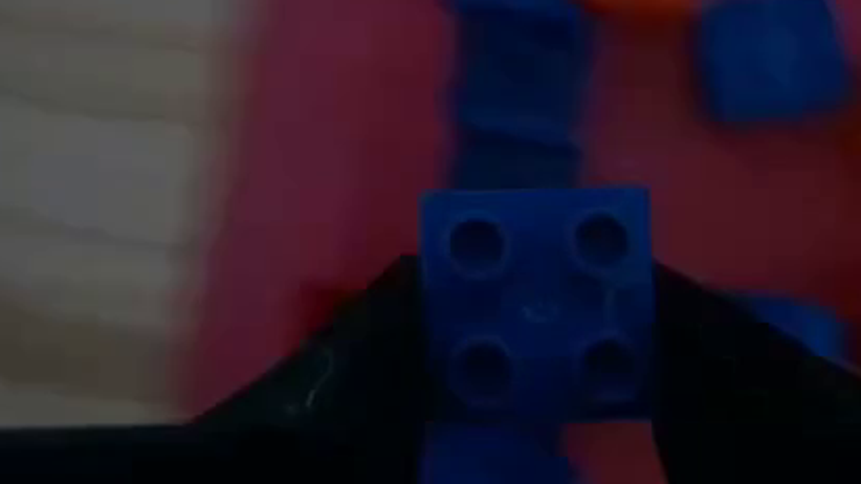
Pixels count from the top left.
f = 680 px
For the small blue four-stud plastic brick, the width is 2.9 cm.
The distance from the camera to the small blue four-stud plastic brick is 8.5 cm.
